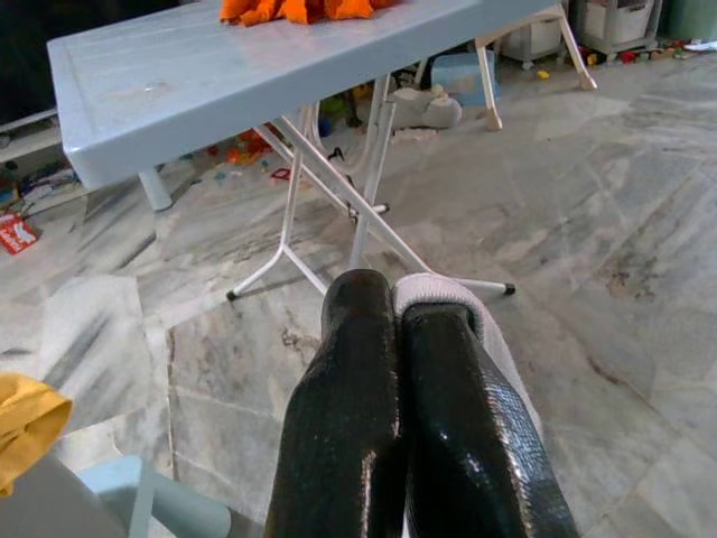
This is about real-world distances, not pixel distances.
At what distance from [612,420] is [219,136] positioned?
0.880 metres

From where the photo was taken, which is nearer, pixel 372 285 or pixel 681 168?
pixel 372 285

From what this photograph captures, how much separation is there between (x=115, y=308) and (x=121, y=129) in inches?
46.40

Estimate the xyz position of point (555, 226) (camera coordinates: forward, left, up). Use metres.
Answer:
(1.351, -0.565, 0.119)

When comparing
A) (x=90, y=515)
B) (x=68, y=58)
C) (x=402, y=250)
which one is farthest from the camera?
(x=402, y=250)

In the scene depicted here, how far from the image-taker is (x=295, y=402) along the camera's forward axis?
65 millimetres

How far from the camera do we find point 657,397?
0.911 meters

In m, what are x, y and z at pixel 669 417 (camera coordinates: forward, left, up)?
(0.879, -0.588, -0.290)

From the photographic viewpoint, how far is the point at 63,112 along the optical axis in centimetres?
52.8

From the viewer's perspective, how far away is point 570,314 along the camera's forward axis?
3.607ft

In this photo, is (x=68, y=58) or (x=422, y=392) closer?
(x=422, y=392)

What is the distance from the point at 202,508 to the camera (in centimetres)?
81.8

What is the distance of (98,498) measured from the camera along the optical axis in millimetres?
643

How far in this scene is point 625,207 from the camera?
1360 mm

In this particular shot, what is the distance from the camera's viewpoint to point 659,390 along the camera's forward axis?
3.017ft

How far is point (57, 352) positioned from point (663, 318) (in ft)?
5.336

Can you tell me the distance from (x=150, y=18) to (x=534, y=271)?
1.084 meters

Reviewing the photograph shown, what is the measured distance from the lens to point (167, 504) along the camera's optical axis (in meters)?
0.747

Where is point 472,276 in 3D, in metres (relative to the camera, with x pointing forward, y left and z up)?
(1.260, -0.298, -0.025)

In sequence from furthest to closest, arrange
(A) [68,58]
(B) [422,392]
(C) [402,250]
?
1. (C) [402,250]
2. (A) [68,58]
3. (B) [422,392]

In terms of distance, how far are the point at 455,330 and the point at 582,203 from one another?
1508 millimetres

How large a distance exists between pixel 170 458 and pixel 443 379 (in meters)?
1.123

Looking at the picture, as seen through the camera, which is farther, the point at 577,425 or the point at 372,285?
the point at 577,425
